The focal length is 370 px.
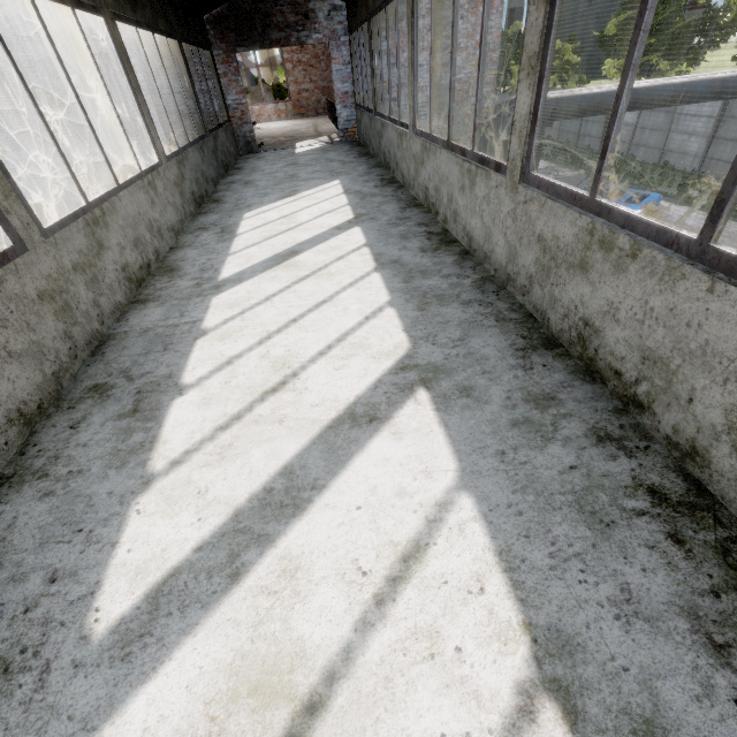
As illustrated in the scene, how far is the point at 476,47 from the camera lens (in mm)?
9930

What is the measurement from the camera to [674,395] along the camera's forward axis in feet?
5.56

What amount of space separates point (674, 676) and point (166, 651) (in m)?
1.68

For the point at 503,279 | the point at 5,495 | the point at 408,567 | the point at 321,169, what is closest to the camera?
the point at 408,567

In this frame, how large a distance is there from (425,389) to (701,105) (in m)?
28.8

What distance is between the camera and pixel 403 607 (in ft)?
4.44

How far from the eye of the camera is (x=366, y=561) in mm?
1491

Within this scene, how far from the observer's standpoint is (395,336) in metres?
2.72

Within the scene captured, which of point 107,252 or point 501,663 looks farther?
point 107,252

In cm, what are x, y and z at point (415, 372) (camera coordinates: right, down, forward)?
(30, 3, 238)

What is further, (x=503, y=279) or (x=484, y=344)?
(x=503, y=279)

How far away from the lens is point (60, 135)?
1773cm

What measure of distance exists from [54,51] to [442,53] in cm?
1006

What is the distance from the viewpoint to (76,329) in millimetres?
2805

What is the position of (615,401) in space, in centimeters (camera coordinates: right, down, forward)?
(137, 18, 204)

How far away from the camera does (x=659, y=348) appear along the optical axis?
1.73 m

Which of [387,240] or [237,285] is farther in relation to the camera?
[387,240]

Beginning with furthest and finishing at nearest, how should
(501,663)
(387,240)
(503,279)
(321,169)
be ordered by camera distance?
1. (321,169)
2. (387,240)
3. (503,279)
4. (501,663)

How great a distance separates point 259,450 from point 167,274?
9.86ft

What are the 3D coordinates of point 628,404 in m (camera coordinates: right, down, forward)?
(1.40, 0.20, 1.98)

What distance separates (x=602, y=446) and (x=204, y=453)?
206 cm

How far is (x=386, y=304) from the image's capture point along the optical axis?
10.2 feet

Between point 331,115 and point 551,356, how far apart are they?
16969 millimetres
